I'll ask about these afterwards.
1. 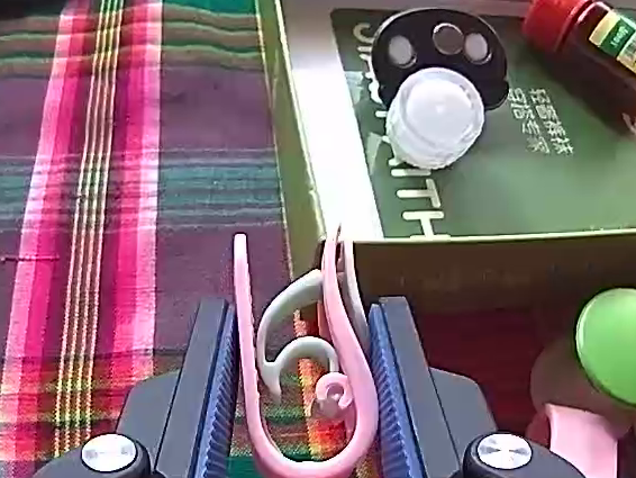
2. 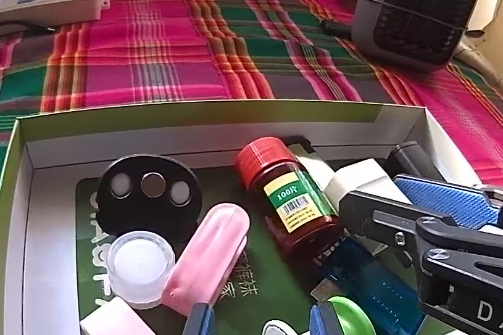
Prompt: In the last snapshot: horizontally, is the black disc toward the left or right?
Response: left

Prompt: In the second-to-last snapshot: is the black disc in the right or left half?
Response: right

